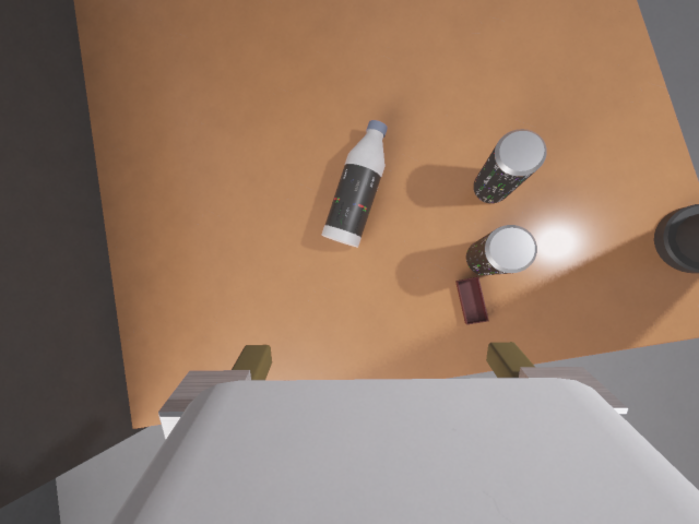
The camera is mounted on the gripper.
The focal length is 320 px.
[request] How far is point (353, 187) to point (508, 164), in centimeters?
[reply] 20.1
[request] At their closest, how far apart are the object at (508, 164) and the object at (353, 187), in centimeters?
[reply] 13.4
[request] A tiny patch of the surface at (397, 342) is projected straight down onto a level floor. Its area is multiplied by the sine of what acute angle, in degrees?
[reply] 90
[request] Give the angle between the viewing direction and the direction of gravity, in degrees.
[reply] 12
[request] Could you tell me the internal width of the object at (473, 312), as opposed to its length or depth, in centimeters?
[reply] 2.8
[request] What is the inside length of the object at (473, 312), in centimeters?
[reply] 6.1
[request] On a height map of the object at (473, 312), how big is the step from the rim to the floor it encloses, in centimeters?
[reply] 1.5
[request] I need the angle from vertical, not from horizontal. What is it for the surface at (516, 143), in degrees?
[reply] 90
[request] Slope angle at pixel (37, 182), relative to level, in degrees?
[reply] 90
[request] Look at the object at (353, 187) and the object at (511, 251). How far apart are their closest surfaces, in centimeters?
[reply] 15.4
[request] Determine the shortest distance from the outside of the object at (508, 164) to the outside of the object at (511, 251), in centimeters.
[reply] 5.4
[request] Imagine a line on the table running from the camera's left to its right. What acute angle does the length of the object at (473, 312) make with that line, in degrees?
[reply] 79
